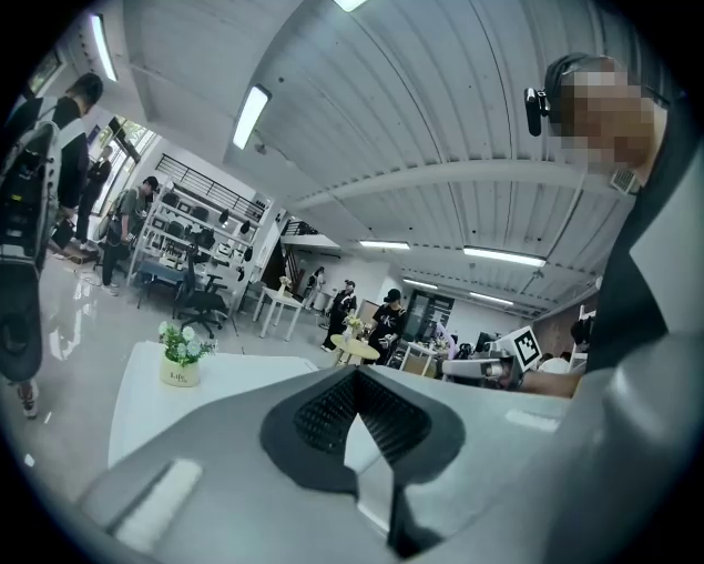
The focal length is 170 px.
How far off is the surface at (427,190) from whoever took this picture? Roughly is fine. 2.0 m
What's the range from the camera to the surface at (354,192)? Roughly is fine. 2.4 m
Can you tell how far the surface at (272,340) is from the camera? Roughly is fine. 2.7 m
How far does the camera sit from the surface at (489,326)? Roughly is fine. 4.3 m
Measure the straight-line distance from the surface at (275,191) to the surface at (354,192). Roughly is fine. 2.1 m
